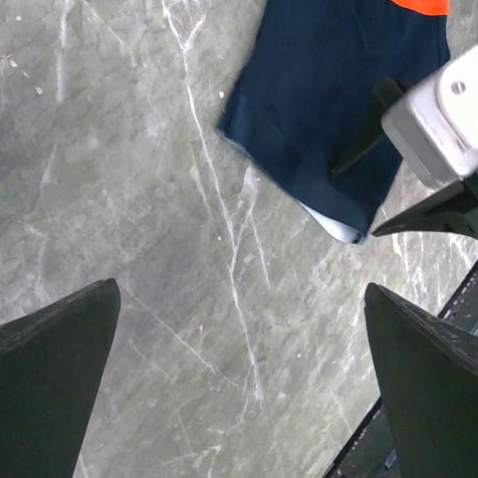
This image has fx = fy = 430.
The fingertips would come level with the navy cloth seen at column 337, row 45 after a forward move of 24.3 centimeters.
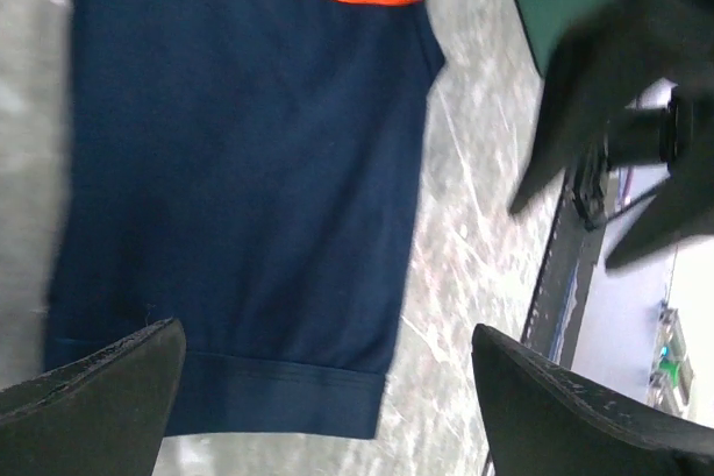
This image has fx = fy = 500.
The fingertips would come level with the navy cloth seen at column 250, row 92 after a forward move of 10.7 centimeters.
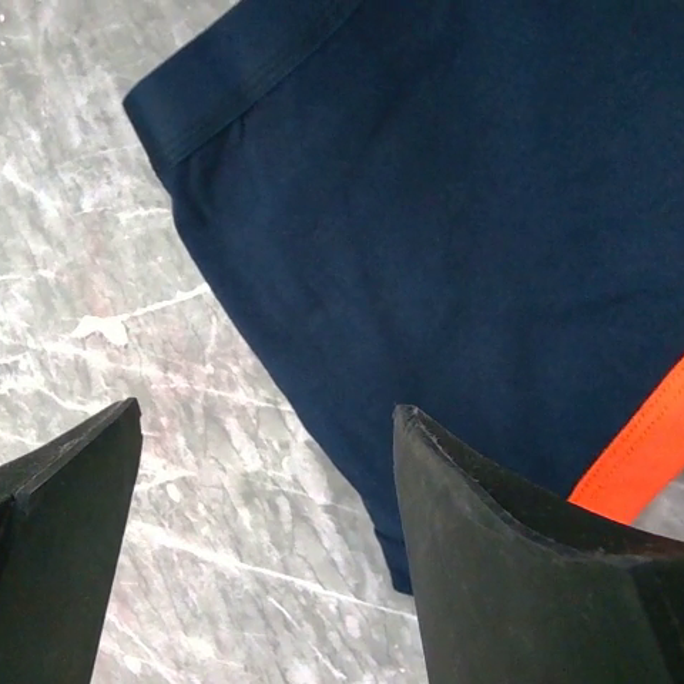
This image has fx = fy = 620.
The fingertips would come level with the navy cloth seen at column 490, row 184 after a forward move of 8.0 centimeters.
